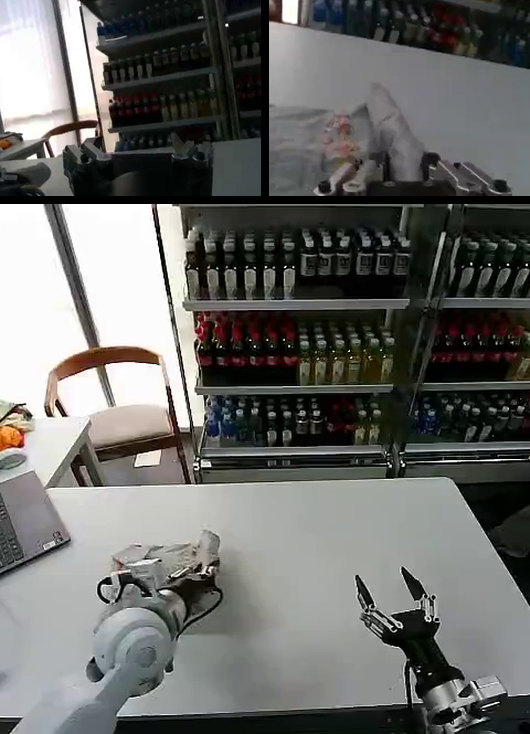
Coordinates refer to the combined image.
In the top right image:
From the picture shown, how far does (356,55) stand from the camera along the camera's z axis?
1.490ft

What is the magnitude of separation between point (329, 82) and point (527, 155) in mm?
299

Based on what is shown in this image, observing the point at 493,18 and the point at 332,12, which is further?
the point at 493,18

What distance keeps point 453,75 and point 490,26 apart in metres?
1.05

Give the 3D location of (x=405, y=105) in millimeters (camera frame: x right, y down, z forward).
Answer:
(8, 12, 387)

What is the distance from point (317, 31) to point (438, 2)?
1055 mm

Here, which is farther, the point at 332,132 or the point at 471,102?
the point at 471,102

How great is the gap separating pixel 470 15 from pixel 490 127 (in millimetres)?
1206

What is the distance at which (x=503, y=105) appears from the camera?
0.47 metres

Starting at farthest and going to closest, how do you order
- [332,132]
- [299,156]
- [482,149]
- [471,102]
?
[471,102] > [482,149] > [332,132] > [299,156]

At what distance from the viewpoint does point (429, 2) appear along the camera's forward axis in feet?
4.63

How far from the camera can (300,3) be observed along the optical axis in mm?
1059

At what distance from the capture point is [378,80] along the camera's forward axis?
0.42 m

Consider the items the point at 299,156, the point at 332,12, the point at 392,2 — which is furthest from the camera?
the point at 392,2

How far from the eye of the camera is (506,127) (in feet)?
1.37

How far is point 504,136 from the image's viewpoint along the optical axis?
0.40 metres

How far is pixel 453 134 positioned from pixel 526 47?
1.29 metres

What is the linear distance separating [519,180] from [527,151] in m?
0.07

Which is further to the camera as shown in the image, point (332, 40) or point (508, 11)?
point (508, 11)

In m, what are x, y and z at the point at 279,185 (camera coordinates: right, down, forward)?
(-0.110, 0.081, 0.241)

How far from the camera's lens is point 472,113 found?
1.379 feet

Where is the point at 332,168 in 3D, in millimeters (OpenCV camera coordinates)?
(-68, 71, 269)

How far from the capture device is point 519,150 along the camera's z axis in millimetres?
384
